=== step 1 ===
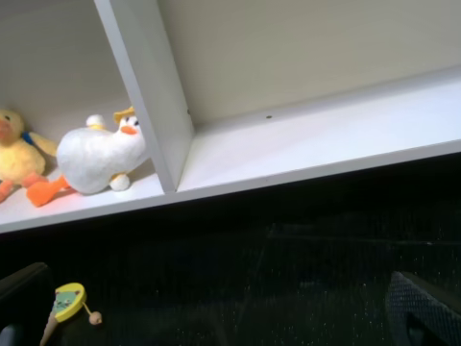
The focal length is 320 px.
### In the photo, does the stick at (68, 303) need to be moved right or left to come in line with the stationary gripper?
Right.

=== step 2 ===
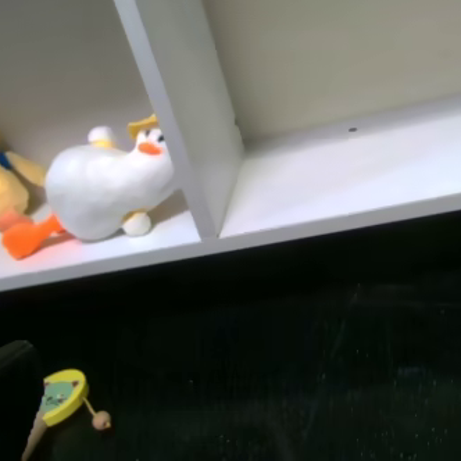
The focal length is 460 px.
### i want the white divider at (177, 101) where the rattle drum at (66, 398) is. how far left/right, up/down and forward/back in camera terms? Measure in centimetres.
Left: 8.9 cm, down: 20.7 cm, forward: 4.2 cm.

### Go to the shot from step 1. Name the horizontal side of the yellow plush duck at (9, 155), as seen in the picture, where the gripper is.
Right.

